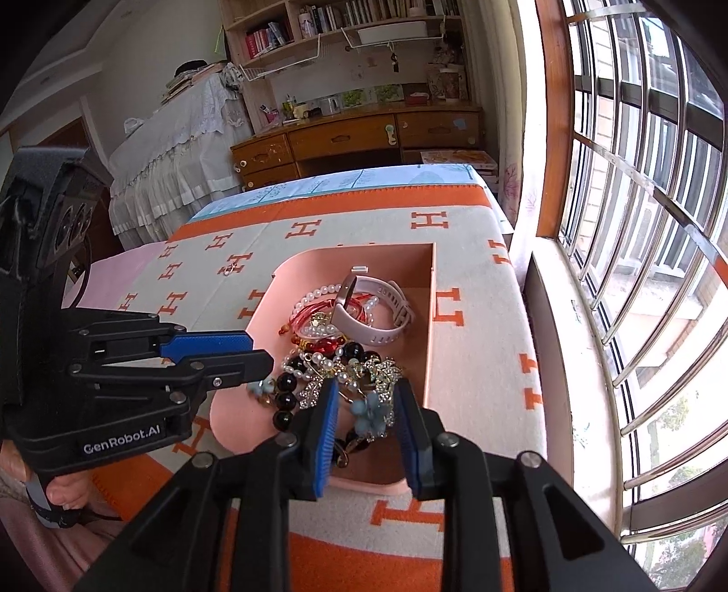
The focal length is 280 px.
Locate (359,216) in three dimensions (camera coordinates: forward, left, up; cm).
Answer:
(36.8, 0.8, 13.4)

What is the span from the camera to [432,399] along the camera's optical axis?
0.175 m

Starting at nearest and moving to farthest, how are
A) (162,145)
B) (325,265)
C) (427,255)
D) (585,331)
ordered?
(427,255) → (325,265) → (585,331) → (162,145)

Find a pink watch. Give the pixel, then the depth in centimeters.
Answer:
(373, 310), 23.6 centimeters

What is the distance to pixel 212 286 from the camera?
32.8cm

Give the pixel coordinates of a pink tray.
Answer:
(427, 318)

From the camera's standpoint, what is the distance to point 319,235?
35.3 cm

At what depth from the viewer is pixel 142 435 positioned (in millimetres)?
65

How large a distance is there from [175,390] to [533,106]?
75.2 centimetres

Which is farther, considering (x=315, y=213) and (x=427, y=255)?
(x=315, y=213)

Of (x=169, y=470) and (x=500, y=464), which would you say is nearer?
(x=500, y=464)

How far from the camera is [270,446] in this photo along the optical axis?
0.068 m

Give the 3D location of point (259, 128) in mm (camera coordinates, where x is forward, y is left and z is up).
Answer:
(1277, 614, 1081)

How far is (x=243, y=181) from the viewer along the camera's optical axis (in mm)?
1343

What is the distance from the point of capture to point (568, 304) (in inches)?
24.25

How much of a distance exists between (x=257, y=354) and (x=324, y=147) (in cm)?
119.3

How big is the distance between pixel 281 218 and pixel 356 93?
1.386 meters

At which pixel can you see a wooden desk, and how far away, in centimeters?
(355, 132), 98.2 centimeters

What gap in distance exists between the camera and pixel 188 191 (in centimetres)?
122.6

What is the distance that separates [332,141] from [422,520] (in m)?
1.263
